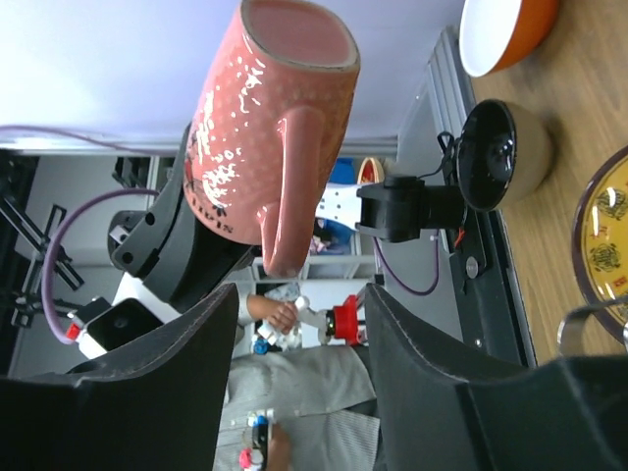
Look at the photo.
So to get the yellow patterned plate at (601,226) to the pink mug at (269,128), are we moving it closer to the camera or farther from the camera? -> closer
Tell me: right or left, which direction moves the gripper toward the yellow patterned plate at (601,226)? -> right
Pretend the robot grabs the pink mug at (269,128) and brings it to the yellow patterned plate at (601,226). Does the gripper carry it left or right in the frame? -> right
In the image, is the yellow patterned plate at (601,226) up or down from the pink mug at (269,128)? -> down
